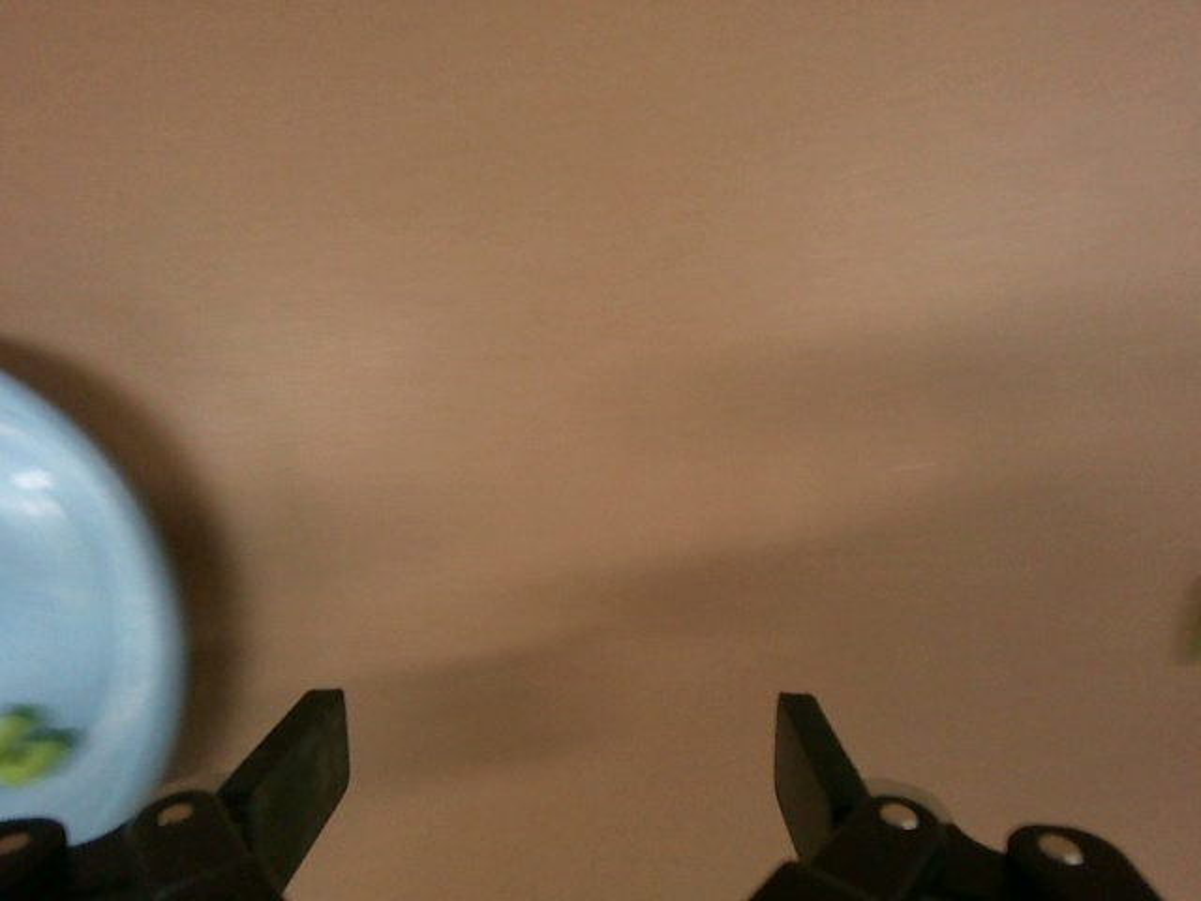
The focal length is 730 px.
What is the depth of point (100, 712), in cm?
25.0
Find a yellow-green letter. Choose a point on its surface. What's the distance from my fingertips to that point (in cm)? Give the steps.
Where the fingertips would meet: pixel (560, 733), depth ≈ 16.4 cm
Yellow-green letter: pixel (29, 748), depth ≈ 25.0 cm
Forward = object depth - fingertip depth = 25.0 - 16.4 = 8.6 cm
Right of the fingertips ≈ -18.9 cm
Down from the fingertips ≈ 3.8 cm
Total distance = sqrt(forward^2 + right^2 + down^2) = sqrt(8.6^2 + (-18.9)^2 + 3.8^2) = 21.1 cm
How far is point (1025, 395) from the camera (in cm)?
24.1
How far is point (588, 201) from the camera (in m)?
0.235
